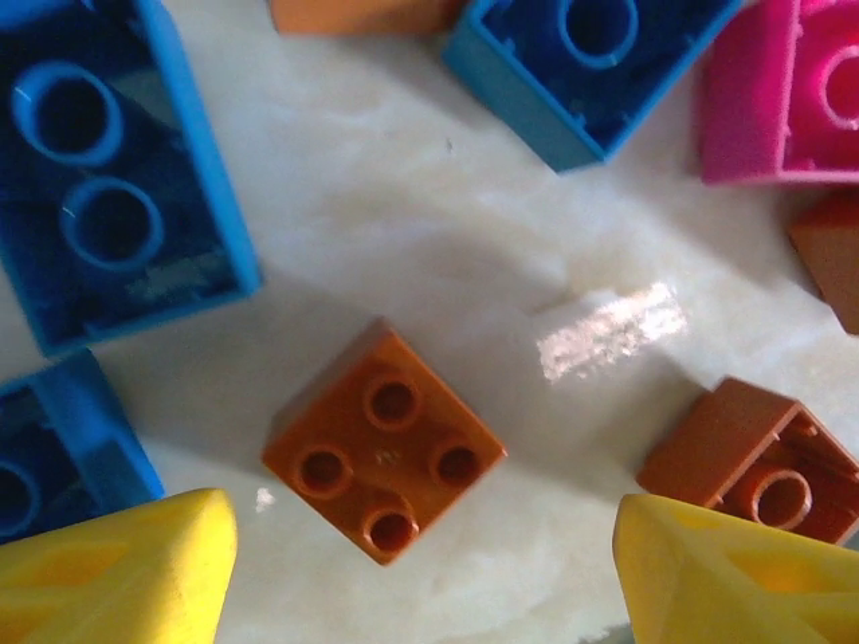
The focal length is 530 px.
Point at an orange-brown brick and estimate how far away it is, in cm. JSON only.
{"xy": [377, 443], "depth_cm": 9.1}
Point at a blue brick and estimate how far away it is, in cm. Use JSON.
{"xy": [75, 466], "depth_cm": 9.7}
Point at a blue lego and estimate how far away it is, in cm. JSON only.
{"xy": [571, 73], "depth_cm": 8.8}
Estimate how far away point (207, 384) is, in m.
0.104
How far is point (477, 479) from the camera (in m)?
0.094
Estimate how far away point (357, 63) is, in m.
0.098
